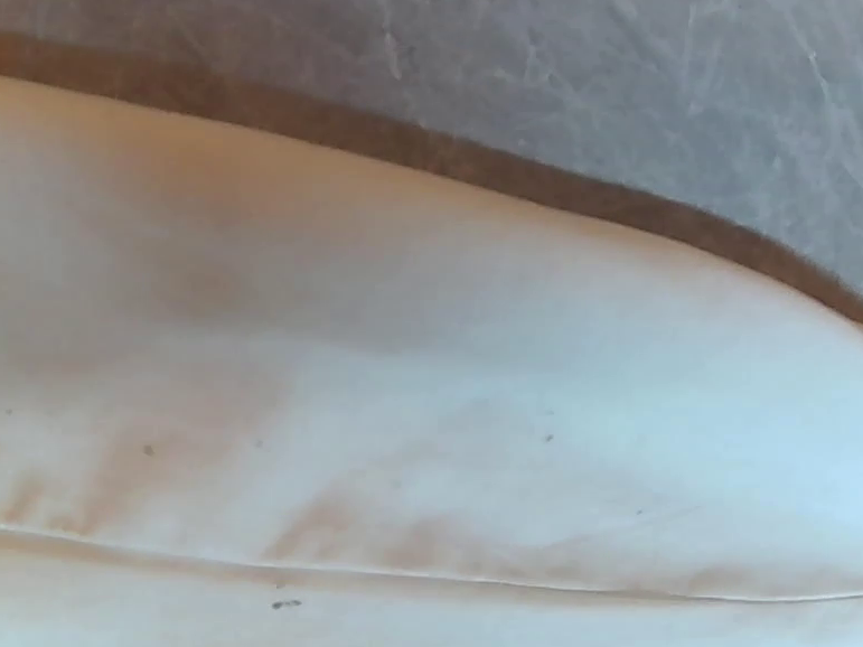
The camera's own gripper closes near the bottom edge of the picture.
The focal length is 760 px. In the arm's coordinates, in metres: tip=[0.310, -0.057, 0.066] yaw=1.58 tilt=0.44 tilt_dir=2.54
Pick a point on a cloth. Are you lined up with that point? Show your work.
Cloth: pixel (216, 406)
Spot straight below the gripper: (323, 488)
Gap right in the image ≈ -0.021 m
Gap up in the image ≈ 0.018 m
Image right, in the arm's axes = (cos(yaw), sin(yaw)) = (cos(1.58), sin(1.58)) = (-0.009, 1.000)
Image up, in the arm's axes = (-sin(yaw), cos(yaw)) = (-1.000, -0.009)
Move = gap right · image right + gap up · image up = -0.021 · (-0.009, 1.000) + 0.018 · (-1.000, -0.009) = (-0.018, -0.021) m
Target = tip + move = (0.310, -0.057) + (-0.018, -0.021) = (0.292, -0.078) m
Length of the move = √((-0.018)² + (-0.021)²) = 0.028 m
Lined up (within 0.02 m)? 0.028 ≥ 0.02, so no
